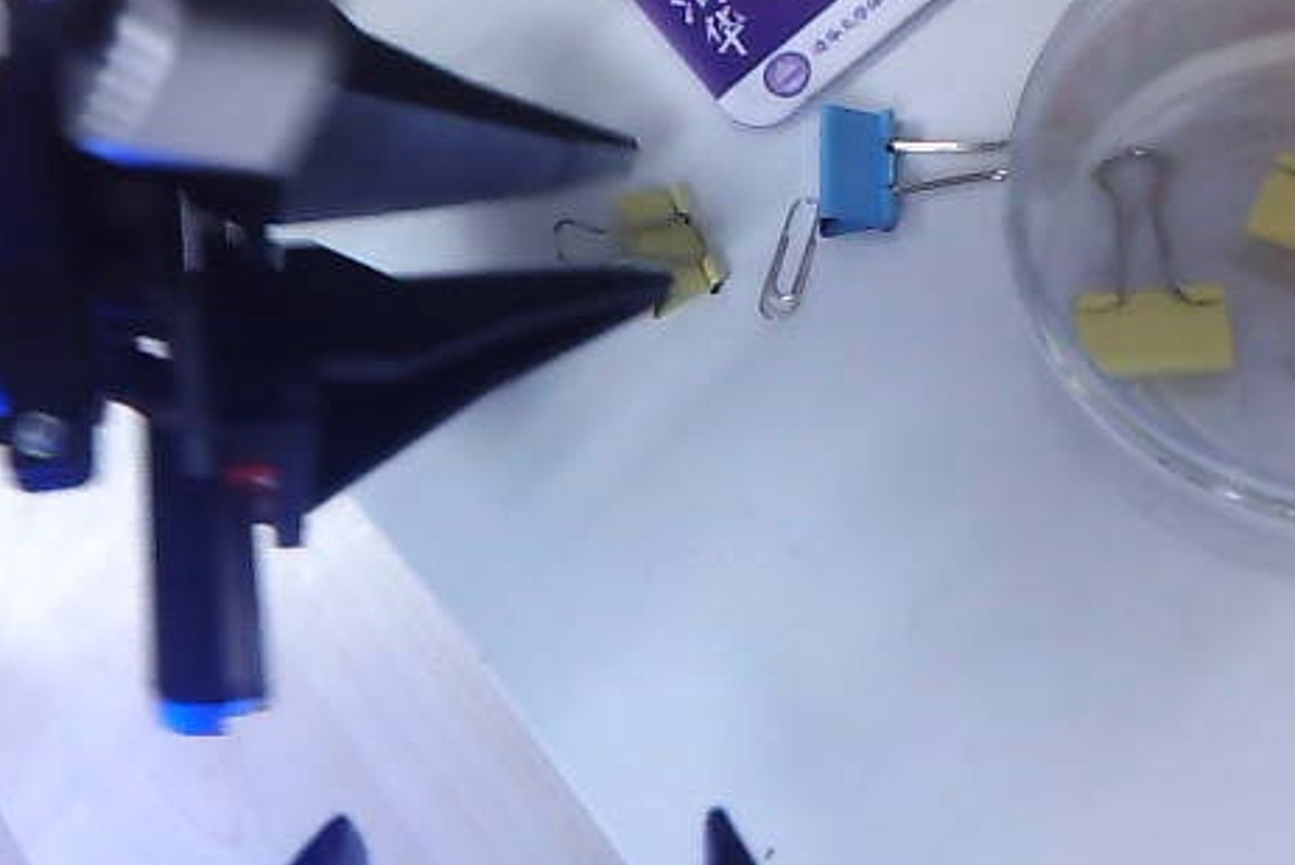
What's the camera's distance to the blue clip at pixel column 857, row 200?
10.2 in.

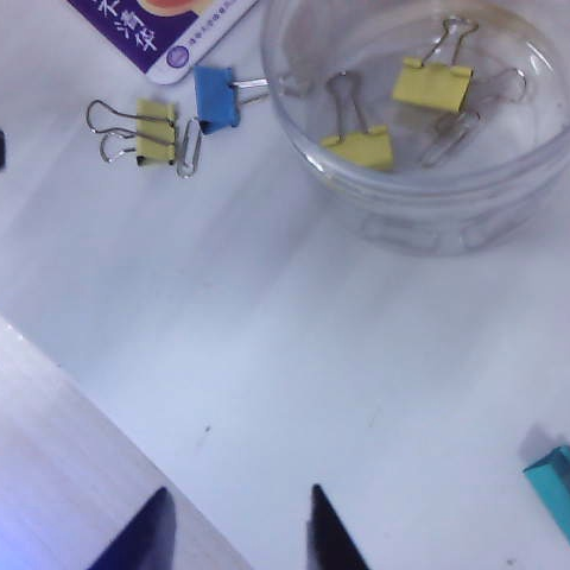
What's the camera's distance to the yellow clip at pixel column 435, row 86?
7.8 in.

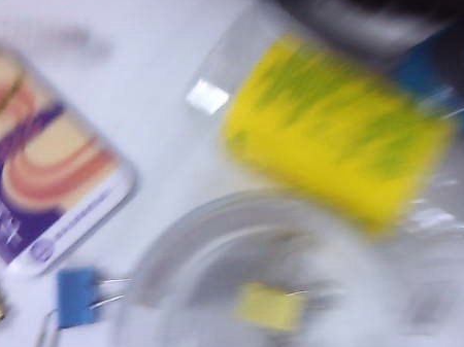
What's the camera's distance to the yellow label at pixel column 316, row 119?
7.3 in.

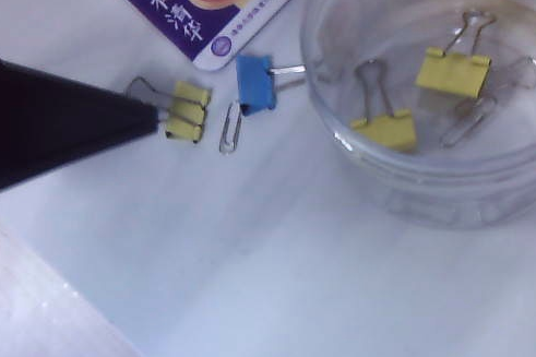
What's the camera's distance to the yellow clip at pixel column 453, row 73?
7.8 in.

